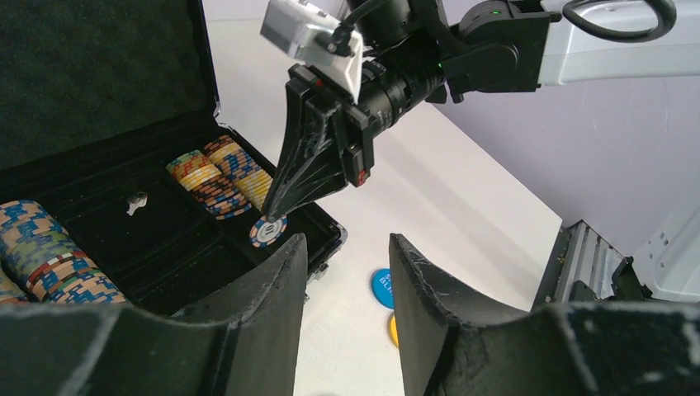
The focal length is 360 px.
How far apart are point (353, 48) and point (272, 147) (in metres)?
0.279

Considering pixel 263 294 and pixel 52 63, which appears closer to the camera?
pixel 263 294

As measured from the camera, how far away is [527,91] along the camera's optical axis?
11.08 inches

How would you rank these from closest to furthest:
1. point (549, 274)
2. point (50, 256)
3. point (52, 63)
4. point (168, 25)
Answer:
point (50, 256)
point (52, 63)
point (168, 25)
point (549, 274)

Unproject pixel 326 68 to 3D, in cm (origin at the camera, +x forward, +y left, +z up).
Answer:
(24.8, 1.8, 9.2)

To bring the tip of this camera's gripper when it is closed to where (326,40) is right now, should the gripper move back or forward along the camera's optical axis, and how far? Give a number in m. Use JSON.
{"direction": "forward", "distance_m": 0.063}

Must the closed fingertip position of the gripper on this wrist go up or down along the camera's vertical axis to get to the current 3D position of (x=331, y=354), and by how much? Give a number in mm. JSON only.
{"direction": "down", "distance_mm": 133}

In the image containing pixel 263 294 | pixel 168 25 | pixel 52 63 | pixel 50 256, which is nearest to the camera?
pixel 263 294

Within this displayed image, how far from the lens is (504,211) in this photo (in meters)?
0.652

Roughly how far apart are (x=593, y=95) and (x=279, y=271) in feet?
2.518

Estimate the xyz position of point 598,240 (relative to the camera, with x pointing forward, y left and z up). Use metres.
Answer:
(0.740, -0.520, -0.087)

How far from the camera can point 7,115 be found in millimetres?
271

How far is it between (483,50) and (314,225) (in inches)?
9.55

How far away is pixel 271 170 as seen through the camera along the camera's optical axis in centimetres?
40.8

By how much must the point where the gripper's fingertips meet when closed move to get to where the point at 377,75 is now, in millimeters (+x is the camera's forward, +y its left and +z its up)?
(142, -23, 120)

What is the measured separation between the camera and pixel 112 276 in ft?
0.915

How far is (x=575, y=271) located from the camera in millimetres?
624

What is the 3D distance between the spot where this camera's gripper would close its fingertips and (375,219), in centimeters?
34.1

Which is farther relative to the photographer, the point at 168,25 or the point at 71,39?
the point at 168,25

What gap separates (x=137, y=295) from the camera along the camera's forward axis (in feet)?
0.937

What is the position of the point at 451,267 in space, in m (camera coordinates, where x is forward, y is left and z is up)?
(0.494, -0.138, -0.095)

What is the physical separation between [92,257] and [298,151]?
0.186 meters

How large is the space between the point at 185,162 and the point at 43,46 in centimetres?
13.7

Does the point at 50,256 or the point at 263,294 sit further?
the point at 50,256

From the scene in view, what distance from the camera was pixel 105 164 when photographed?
0.323 m

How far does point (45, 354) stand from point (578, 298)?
26.75 inches

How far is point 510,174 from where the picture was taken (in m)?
0.756
